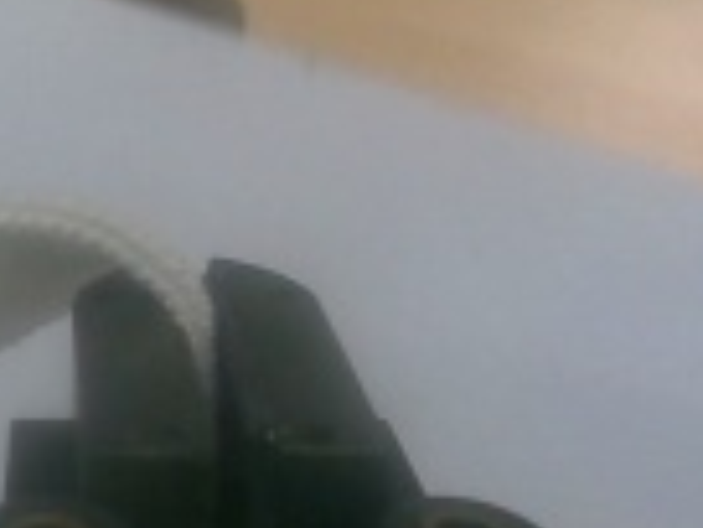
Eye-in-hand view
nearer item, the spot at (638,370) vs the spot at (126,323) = spot at (126,323)
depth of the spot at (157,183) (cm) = 26
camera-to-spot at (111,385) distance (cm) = 8
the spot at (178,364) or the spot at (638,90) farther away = spot at (638,90)
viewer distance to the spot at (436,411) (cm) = 23
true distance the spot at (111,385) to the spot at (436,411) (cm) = 15
